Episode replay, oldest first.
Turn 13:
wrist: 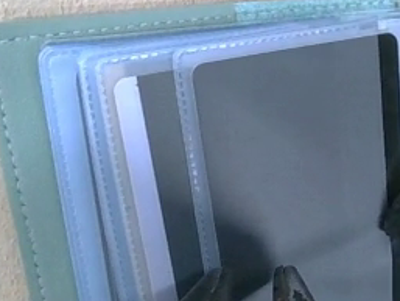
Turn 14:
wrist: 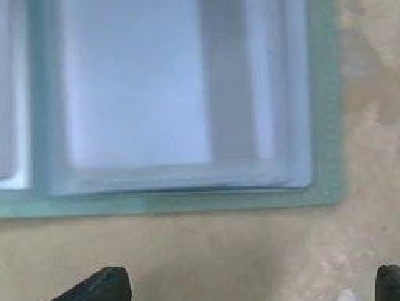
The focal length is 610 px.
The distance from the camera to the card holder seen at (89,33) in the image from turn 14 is 0.161 m.
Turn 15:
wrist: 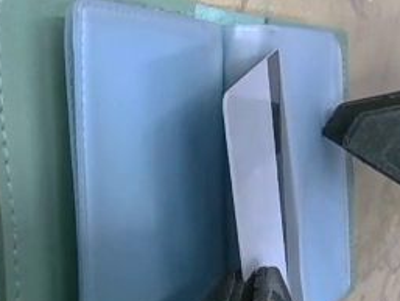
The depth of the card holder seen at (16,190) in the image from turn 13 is 0.148 m.
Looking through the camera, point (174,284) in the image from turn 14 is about 0.170 m away.
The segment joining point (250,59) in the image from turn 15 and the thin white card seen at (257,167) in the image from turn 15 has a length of 0.030 m.
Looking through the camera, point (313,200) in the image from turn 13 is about 0.162 m away.
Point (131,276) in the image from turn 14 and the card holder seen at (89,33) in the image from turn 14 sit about 0.065 m from each other.
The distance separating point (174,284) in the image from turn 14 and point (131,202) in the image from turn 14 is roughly 0.026 m.
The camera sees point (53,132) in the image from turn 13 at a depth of 0.145 m.
